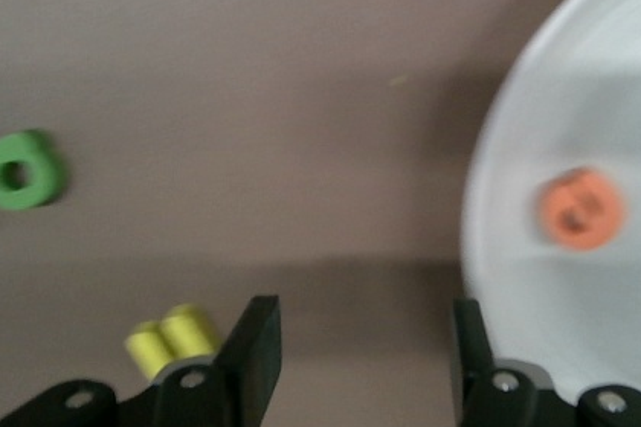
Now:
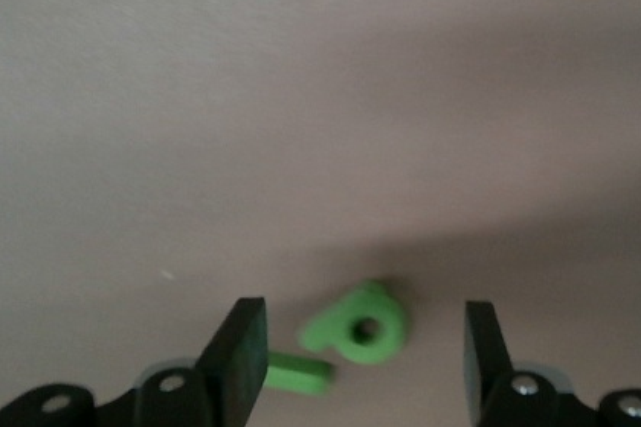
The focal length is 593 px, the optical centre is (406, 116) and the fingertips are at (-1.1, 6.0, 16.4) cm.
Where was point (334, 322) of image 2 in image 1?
out of view
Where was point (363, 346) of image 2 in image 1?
[8, 192]
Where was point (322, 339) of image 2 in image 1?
out of view
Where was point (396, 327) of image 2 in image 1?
[47, 180]
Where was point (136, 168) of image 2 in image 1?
out of view
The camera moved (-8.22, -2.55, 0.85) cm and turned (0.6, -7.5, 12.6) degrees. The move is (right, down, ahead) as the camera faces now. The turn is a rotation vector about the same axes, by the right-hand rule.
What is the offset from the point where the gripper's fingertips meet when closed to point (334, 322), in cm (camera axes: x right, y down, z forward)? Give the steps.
Match in image 1: out of view, so can't triangulate
Depth ≈ 19.8 cm
Right of the camera = (x - centre x) · depth / focal length = (334 - 406) · 19.8 / 593 = -2.4 cm
Down from the camera = (y - centre y) · depth / focal length = (322 - 116) · 19.8 / 593 = 6.9 cm
Offset = (right, down, depth) - fingertips = (-2.4, 6.9, 19.8) - (-1.1, 6.0, 16.4) = (-1.3, 0.9, 3.4) cm
Would closing now pinch that exact spot? no
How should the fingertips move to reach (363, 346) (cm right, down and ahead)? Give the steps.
Match in image 1: (8, 192)
Lens distortion: small
Corrected for the turn = (8, 192) rotated by (-0.6, 7.5, -12.6) degrees = (135, 264)
Shift in x = 135 - 363 = -228 px
Pixels from centre = 135 - 406 = -271 px
Depth = (focal length · move right - pixels from centre · move ahead) / shift = (593 · (-8.22) - (-271) · 0.85) / (-228) = (-4874.46 - (-230.35)) / (-228) = -4644.11 / (-228) = 20.4 cm
Right of the camera = (x - centre x) · depth / focal length = (363 - 406) · 20.4 / 593 = -1.5 cm
Down from the camera = (y - centre y) · depth / focal length = (346 - 116) · 20.4 / 593 = 7.9 cm
Offset = (right, down, depth) - fingertips = (-1.5, 7.9, 20.4) - (-1.1, 6.0, 16.4) = (-0.4, 1.9, 4.0) cm
Would closing now pinch that exact spot? no
